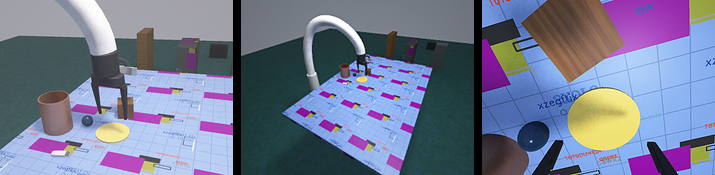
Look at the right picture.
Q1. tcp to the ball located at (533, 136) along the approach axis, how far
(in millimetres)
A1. 13 millimetres.

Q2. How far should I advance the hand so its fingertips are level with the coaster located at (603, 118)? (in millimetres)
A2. 45 millimetres.

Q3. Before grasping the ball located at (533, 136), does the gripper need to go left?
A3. Yes.

